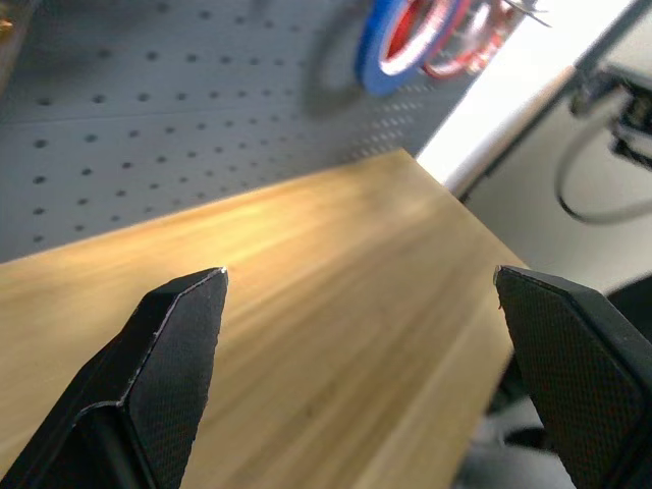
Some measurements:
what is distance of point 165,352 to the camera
7.0 cm
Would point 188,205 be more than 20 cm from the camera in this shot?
Yep
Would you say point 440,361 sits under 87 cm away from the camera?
Yep
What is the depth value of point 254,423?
25.0 cm
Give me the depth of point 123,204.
28.3 cm
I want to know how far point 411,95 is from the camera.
51.6 cm
